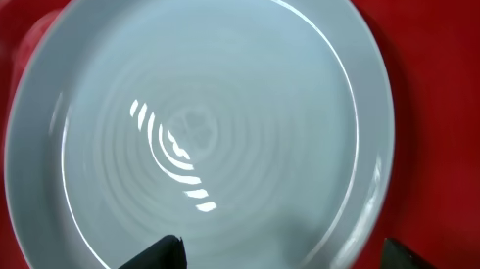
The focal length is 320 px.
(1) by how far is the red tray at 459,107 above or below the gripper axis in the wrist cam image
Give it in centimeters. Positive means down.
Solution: -2.5
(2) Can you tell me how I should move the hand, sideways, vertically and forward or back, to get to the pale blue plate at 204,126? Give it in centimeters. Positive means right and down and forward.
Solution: [-3.8, -0.8, +7.5]
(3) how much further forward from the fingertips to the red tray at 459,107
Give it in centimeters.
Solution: 5.8
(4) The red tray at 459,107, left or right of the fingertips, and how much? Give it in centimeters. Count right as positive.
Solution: +7.8
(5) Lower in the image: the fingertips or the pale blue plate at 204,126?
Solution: the fingertips
